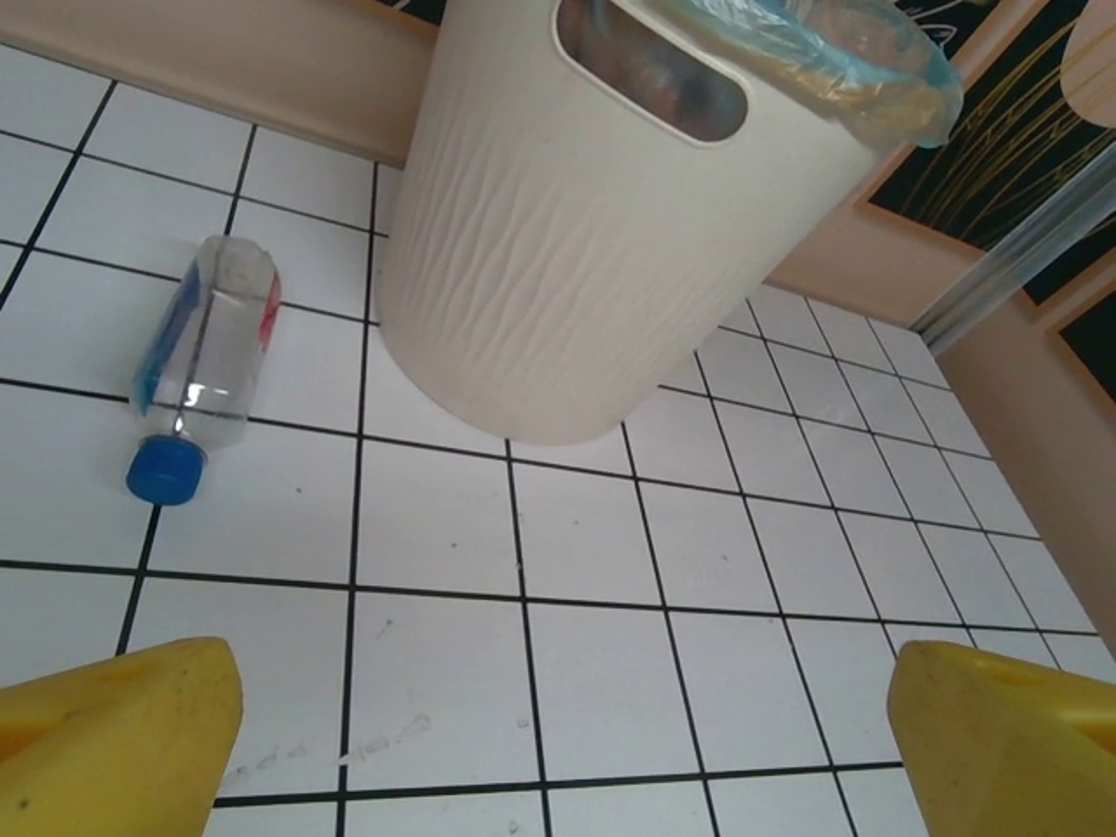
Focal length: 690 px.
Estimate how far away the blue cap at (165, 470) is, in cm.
32.0
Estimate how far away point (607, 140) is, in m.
0.30
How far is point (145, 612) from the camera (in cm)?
31.6
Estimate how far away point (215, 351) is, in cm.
36.0
